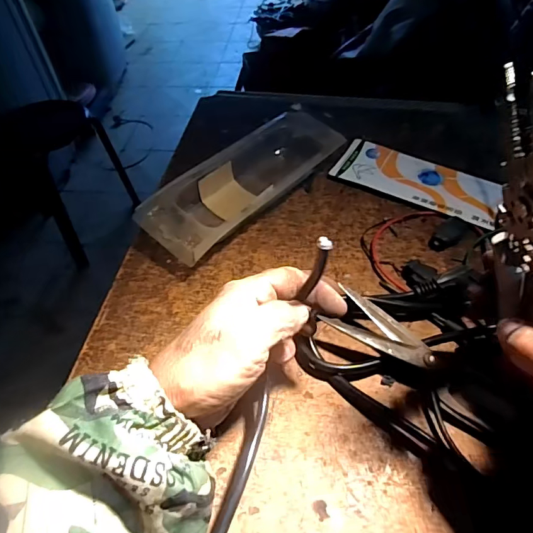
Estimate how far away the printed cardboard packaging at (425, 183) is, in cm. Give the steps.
Edge pixels: (340, 157), (497, 209)
Actual size ~ 19.2 cm
Size in pixels = sqrt((497 - 340)**2 + (209 - 157)**2) = 165 px
Focal length ~ 440 px
Depth = focal length * actual size / size in pixels = 440 * 19.2 / 165 = 51.2 cm
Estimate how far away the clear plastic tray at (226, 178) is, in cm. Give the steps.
Edge pixels: (157, 242), (316, 119)
Actual size ~ 22.1 cm
Size in pixels = sqrt((316 - 157)**2 + (242 - 119)**2) = 201 px
Depth = focal length * actual size / size in pixels = 440 * 22.1 / 201 = 48.4 cm
